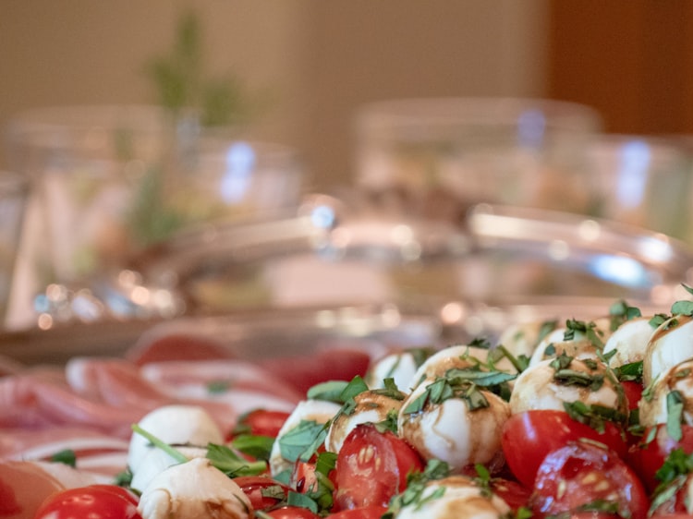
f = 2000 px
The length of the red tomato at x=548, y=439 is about 0.024 meters.
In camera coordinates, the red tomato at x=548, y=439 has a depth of 0.394 meters.
